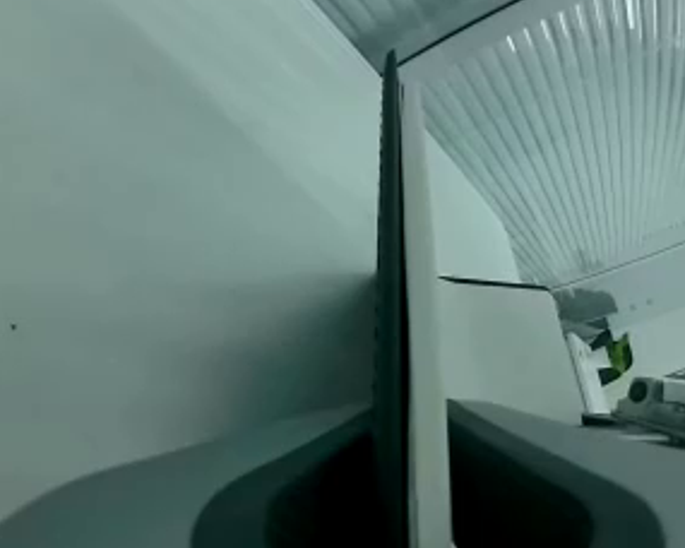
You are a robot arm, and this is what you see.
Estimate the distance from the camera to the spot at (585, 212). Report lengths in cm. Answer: 69.4 centimeters
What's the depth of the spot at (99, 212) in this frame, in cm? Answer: 11.2 centimeters
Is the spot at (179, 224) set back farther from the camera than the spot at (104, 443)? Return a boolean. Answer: true
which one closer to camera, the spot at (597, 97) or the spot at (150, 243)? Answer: the spot at (150, 243)
